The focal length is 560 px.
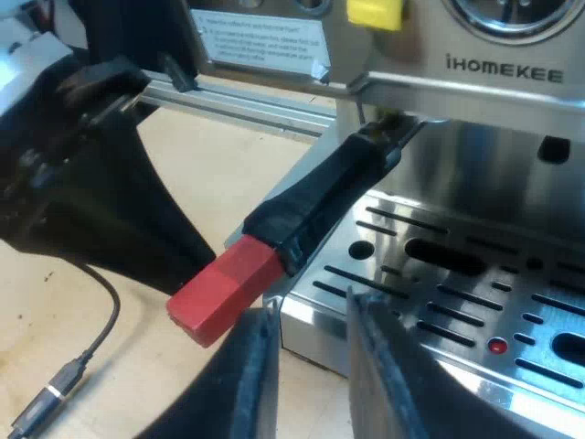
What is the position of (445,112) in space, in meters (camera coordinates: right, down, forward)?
(0.050, -0.041, 0.195)

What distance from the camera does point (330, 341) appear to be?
14.65 inches

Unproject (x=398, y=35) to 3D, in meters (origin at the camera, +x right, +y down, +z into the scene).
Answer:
(0.032, -0.064, 0.185)

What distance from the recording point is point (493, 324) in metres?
0.342

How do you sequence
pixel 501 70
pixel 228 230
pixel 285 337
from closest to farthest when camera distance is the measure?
pixel 501 70 < pixel 285 337 < pixel 228 230

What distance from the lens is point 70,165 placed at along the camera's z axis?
208 mm

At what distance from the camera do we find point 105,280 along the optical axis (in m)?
0.516

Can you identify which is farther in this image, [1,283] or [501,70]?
[1,283]

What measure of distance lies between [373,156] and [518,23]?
4.44 inches

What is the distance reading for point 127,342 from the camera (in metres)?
0.473

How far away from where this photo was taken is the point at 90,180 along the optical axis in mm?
213

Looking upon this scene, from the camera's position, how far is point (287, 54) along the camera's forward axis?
0.227 meters

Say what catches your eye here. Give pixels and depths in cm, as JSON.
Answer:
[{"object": "machine", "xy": [504, 100], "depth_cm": 17.7}]

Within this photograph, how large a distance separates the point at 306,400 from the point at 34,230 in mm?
242

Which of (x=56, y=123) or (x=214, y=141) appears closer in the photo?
(x=56, y=123)

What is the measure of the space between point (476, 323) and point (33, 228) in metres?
0.255

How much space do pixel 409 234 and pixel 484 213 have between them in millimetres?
55

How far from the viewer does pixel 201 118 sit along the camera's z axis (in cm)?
70.6
